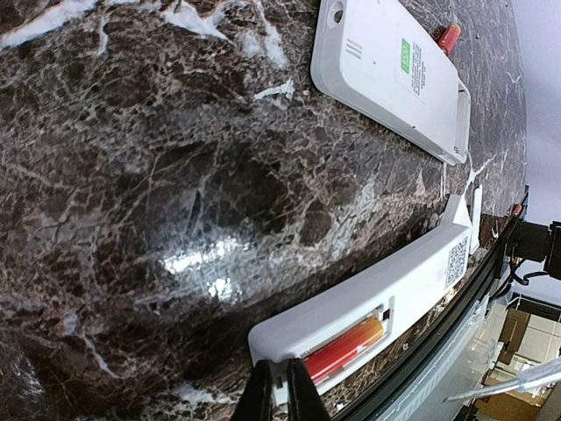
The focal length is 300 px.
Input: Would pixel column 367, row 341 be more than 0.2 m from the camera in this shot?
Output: no
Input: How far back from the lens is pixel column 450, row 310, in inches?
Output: 9.6 in
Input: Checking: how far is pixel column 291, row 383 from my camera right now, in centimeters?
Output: 7.6 cm
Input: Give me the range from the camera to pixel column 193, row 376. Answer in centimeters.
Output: 9.2 cm
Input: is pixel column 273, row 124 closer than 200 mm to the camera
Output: yes
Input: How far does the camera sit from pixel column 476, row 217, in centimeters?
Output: 23.7 cm
